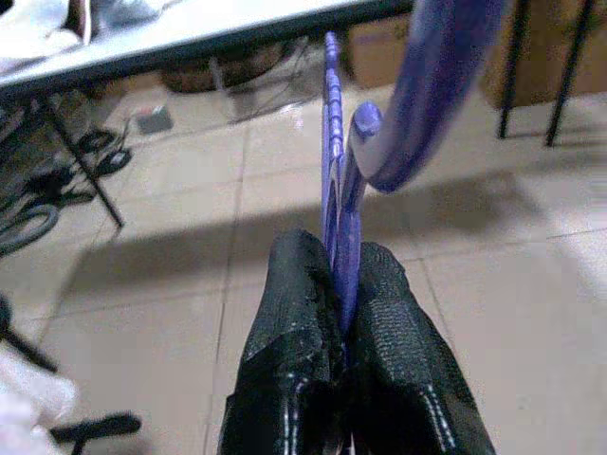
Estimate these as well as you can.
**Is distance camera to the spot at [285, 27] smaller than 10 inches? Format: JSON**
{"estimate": false}

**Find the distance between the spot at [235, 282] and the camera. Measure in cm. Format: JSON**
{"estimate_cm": 111}

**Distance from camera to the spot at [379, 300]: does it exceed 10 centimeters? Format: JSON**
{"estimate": false}

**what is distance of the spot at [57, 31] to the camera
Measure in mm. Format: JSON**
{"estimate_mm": 534}

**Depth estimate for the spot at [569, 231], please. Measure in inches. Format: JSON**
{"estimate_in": 40}

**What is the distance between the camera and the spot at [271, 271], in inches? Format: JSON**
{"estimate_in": 3}

